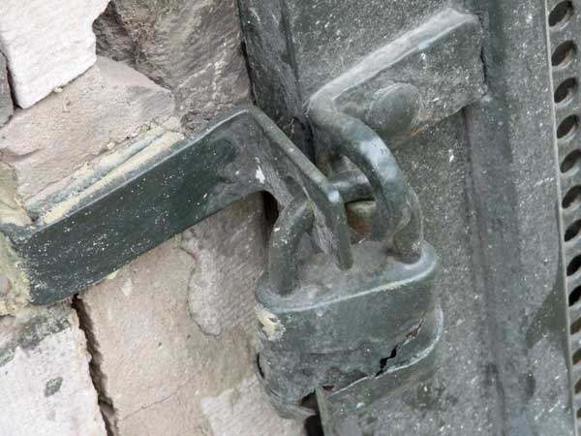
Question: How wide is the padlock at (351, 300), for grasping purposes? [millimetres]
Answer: 50 millimetres

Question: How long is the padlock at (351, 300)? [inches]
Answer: 2.9 inches

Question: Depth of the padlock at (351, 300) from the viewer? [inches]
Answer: 17.6 inches

